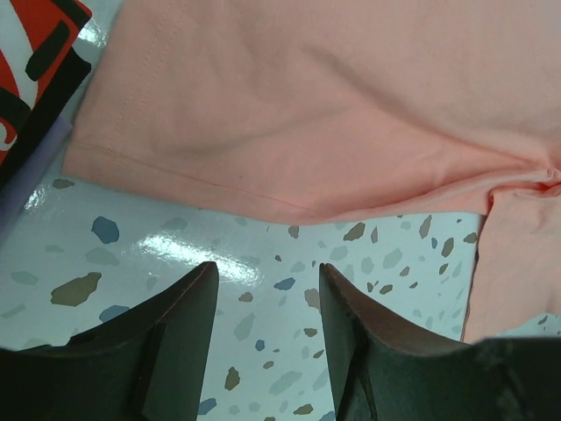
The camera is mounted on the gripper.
The cloth near (291, 111) sits on which side of the fingers, left or right? Reply in plain English. It's right for the cloth near (291, 111).
how far forward must the claw go to be level with the cloth near (291, 111)
Reply in plain English. 105 mm in the pointing direction.
